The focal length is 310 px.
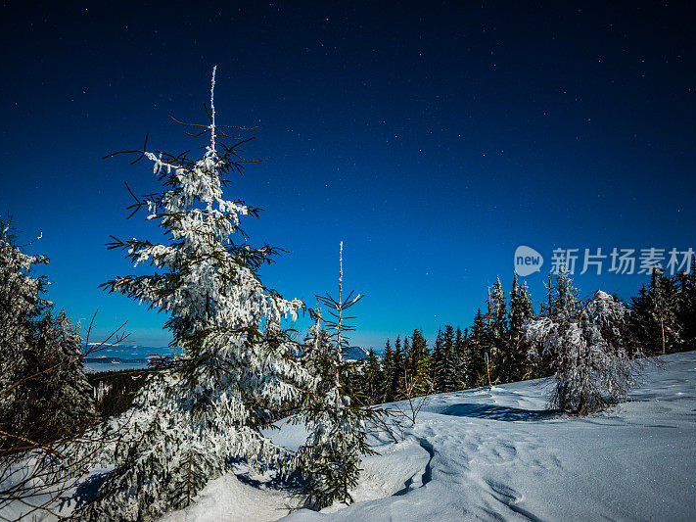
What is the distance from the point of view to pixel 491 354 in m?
33.0

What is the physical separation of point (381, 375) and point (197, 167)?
123ft

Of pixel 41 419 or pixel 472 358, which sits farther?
pixel 472 358

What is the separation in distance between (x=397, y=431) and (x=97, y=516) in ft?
26.2

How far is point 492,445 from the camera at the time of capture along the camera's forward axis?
280 inches

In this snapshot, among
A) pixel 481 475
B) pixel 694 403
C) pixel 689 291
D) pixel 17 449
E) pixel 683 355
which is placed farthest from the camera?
pixel 689 291

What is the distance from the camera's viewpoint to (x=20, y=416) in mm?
6038

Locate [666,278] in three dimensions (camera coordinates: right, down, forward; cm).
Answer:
(3489, 199, 3522)

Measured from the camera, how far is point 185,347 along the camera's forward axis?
4771 millimetres

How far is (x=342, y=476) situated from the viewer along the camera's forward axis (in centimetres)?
531

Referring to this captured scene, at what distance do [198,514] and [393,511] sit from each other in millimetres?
3055

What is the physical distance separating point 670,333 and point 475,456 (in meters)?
37.0

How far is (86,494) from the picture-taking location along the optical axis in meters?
5.64

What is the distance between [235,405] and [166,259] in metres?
2.80

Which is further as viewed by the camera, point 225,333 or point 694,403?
point 694,403

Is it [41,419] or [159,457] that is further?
[159,457]

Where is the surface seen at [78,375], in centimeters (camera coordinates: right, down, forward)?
(-1441, 614, 1613)

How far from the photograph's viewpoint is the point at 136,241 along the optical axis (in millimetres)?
5153

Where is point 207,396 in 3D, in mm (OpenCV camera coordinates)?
(-2402, 2294, 5181)

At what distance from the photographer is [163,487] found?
5027mm

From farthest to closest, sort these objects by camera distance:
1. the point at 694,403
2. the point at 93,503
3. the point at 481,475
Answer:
1. the point at 694,403
2. the point at 481,475
3. the point at 93,503

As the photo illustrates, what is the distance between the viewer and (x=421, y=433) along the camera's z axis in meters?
9.32

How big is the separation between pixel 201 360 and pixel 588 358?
444 inches
